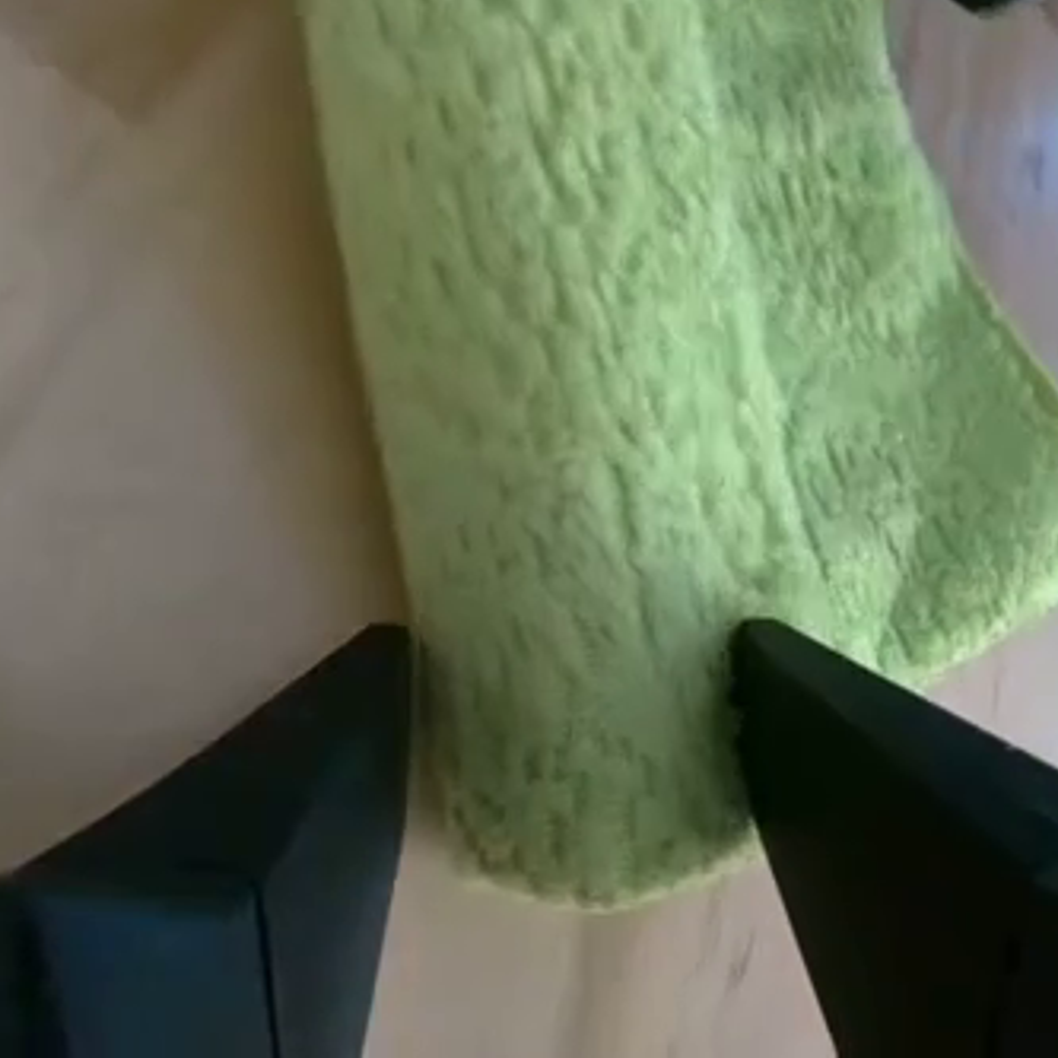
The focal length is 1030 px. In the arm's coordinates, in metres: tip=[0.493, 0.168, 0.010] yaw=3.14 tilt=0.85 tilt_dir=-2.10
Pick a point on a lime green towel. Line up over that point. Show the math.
Lime green towel: at (719, 417)
Going straight down, the gripper lands at: (570, 665)
Error right in the picture ≈ 0.011 m
Error up in the picture ≈ 0.025 m
Picture right, in the arm's axes = (cos(yaw), sin(yaw)) = (cos(3.14), sin(3.14)) = (-1.000, 0.002)
Picture up, in the arm's axes = (-sin(yaw), cos(yaw)) = (-0.002, -1.000)
Move = error right × picture right + error up × picture up = 0.011 × (-1.000, 0.002) + 0.025 × (-0.002, -1.000) = (-0.011, -0.025) m
Target = tip + move = (0.493, 0.168) + (-0.011, -0.025) = (0.482, 0.143) m
Distance to move = √((-0.011)² + (-0.025)²) = 0.027 m
Already lined up (within 0.02 m)? 0.027 ≥ 0.02, so no
